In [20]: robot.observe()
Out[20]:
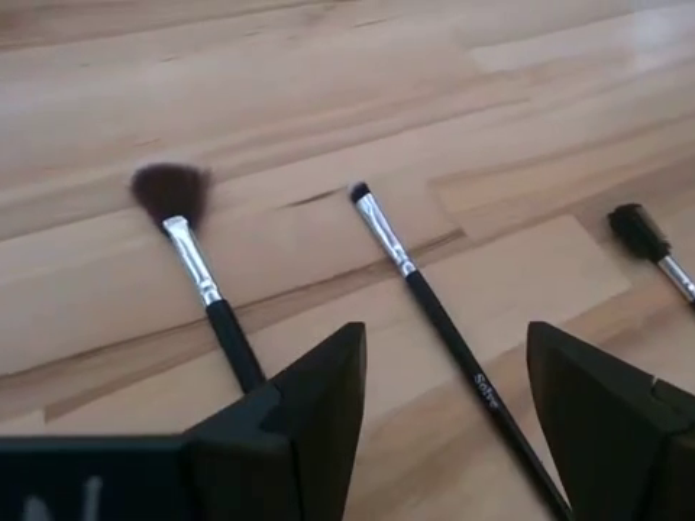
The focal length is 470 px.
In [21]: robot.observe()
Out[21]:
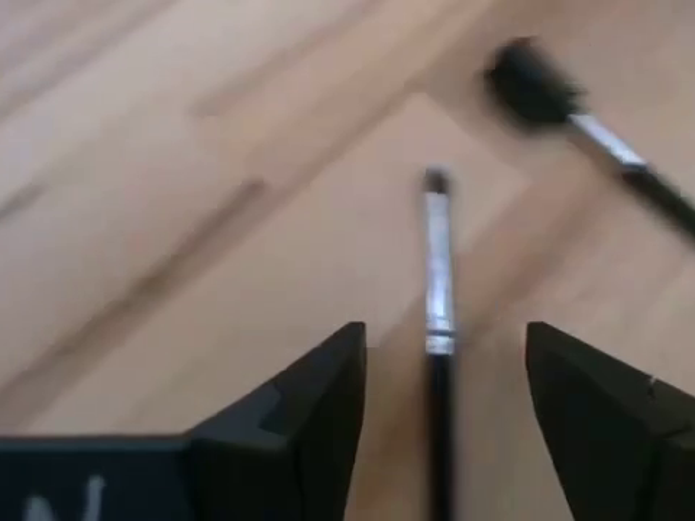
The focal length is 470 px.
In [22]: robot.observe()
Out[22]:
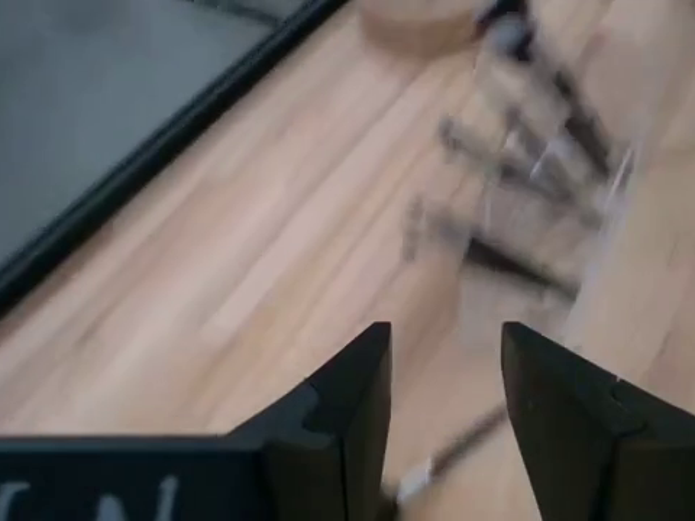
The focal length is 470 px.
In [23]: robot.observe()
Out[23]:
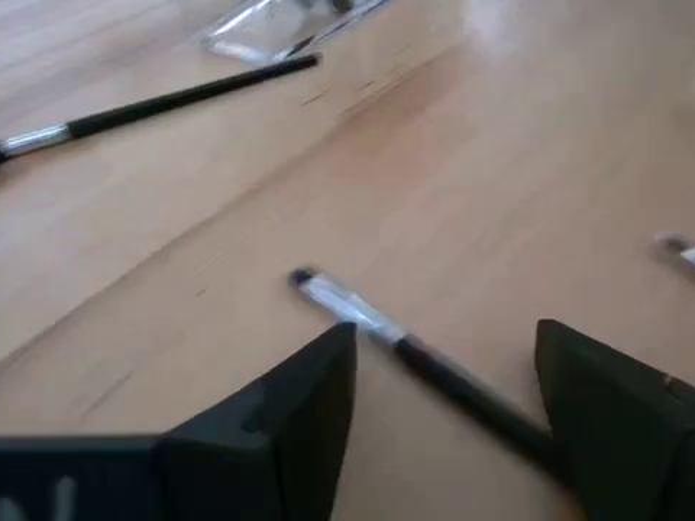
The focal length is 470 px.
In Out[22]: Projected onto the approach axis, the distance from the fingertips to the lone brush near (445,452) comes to 10.5cm.
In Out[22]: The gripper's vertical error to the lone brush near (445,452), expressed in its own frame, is 12.5cm down.
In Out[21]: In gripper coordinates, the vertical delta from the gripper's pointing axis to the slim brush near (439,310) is 0.5cm up.
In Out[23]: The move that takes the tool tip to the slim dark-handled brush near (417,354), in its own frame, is 0.7cm to the left, 0.2cm down and 0.1cm back.
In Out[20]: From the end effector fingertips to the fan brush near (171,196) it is 13.9cm.
